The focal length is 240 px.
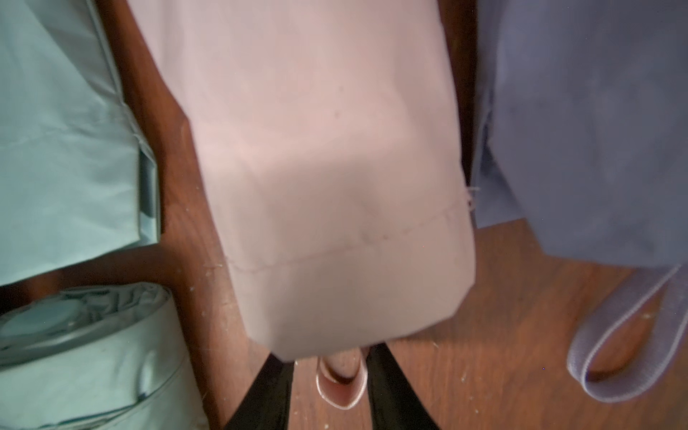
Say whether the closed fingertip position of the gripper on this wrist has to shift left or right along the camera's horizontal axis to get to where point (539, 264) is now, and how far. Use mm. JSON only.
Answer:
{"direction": "right", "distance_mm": 75}

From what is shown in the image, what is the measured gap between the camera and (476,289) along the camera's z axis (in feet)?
0.307

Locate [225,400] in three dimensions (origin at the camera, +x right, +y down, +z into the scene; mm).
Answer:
(-52, 84, 116)

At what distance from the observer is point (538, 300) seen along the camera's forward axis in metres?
0.093

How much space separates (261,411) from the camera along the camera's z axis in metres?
0.062

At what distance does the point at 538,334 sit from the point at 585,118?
0.264ft

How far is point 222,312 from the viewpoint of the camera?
0.103 metres

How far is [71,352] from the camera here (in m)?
0.076

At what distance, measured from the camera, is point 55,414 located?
79mm

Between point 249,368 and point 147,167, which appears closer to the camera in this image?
point 147,167

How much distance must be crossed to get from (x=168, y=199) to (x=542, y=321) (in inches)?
6.01

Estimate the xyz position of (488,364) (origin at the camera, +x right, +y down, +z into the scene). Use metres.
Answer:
(0.065, 0.059, 0.101)

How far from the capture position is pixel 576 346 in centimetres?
9.4

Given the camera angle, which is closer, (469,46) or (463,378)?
(469,46)

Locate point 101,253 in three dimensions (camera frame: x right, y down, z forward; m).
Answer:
(-0.081, 0.013, 0.084)

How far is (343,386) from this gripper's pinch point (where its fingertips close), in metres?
0.022

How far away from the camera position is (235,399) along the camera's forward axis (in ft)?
0.377

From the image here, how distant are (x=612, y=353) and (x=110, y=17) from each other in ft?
0.711

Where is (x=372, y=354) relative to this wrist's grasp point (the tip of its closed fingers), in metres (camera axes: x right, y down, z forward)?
(0.013, -0.002, -0.006)

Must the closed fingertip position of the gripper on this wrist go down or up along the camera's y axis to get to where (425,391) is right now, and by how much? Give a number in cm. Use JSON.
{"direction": "down", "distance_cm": 2.3}

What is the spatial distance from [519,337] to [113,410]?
15.3 centimetres

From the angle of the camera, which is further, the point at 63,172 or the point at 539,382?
the point at 539,382

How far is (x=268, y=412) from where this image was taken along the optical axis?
0.065 m

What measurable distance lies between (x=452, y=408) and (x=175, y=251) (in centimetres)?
13.5

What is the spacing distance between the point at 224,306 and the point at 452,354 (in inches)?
3.86
